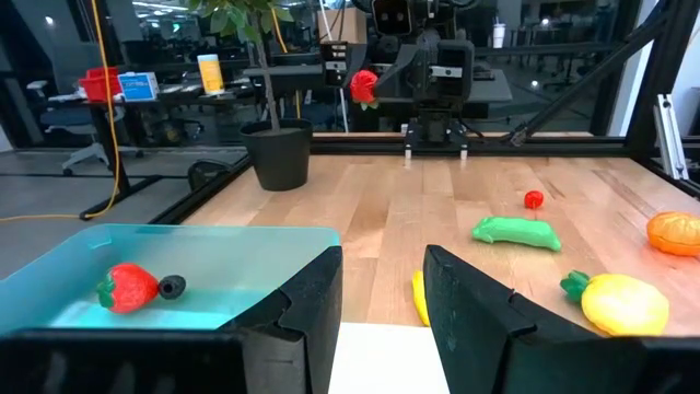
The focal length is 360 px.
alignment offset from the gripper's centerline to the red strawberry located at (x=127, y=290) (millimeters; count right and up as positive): (-212, -127)
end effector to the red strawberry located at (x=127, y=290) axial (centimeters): 16.9
